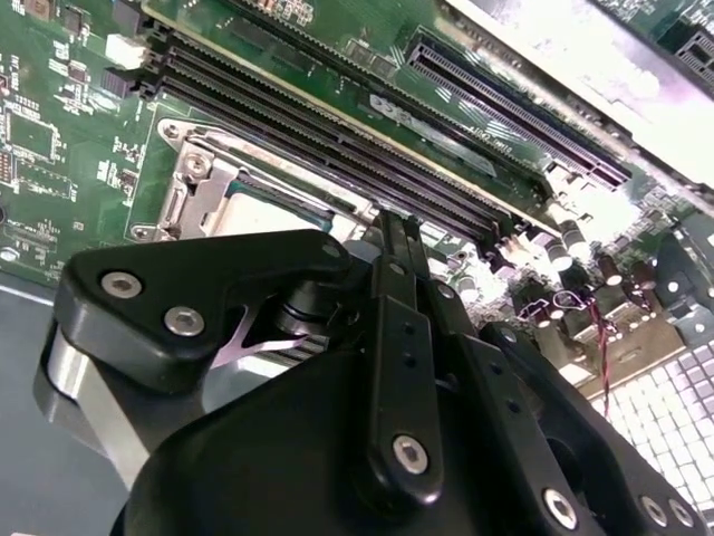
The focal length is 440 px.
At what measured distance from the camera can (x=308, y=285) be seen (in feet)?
0.34

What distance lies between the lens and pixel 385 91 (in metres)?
0.14

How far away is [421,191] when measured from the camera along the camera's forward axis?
0.550ft

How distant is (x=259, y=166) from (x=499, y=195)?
0.09 m

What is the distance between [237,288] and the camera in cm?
8.8

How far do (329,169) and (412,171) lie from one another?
0.03 metres

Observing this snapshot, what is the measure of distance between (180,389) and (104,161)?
0.430ft

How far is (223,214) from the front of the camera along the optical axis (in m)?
0.17

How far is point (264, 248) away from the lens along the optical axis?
100 mm

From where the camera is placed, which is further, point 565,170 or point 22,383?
point 22,383

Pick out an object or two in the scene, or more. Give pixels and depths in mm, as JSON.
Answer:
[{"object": "cpu", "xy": [262, 211], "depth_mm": 171}]

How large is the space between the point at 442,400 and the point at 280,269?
0.04 metres

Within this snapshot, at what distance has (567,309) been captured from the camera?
204 millimetres

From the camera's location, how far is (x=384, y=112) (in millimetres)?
128

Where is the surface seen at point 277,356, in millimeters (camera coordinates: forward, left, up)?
(249, 44, -51)

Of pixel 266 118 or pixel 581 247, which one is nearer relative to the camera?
pixel 266 118

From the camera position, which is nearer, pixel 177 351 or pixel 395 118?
pixel 177 351

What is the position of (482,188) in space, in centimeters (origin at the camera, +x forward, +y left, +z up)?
(13.1, -3.8, 2.3)
